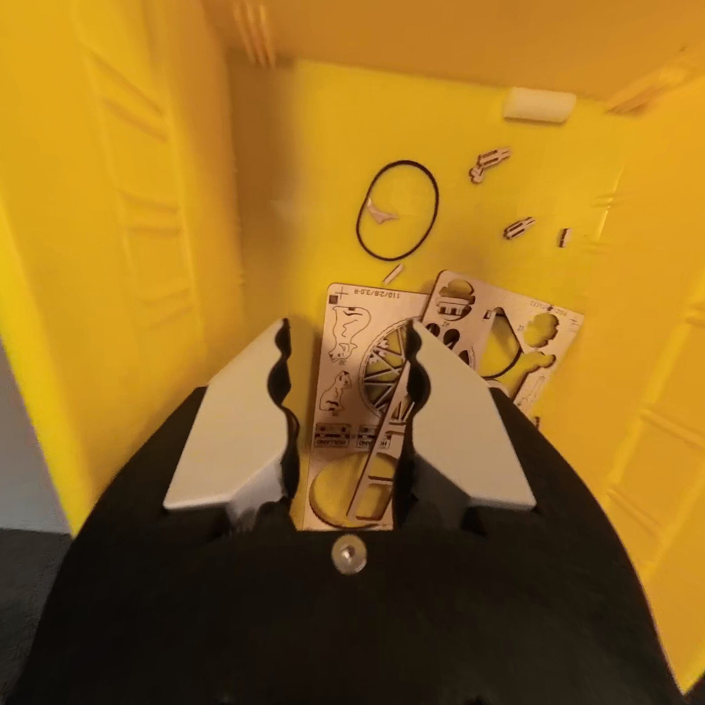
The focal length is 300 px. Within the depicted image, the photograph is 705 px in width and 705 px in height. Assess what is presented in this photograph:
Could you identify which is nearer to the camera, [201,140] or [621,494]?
[201,140]

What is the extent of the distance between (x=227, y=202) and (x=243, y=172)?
1.8 cm

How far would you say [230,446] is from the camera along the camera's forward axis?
0.240ft

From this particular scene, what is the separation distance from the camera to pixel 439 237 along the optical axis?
147 millimetres

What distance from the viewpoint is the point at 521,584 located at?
0.154ft

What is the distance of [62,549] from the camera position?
0.254 meters

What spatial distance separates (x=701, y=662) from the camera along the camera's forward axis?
0.388 ft

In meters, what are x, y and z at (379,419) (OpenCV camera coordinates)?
(0.016, 0.040, 0.178)

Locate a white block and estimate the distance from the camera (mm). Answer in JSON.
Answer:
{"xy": [539, 104], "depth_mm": 126}

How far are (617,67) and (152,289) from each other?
178mm

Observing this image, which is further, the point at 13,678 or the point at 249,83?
the point at 13,678

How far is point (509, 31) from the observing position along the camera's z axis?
0.097 metres

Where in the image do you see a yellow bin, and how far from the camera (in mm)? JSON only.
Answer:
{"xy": [114, 228], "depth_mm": 64}

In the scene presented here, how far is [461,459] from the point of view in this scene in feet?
0.232

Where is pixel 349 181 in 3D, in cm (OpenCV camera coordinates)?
(-0.1, -7.8, 13.4)

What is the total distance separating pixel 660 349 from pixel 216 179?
0.198 m

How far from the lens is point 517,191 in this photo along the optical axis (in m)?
0.144

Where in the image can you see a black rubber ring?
(404, 163)

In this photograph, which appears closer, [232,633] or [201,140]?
[232,633]

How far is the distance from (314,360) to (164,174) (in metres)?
0.103
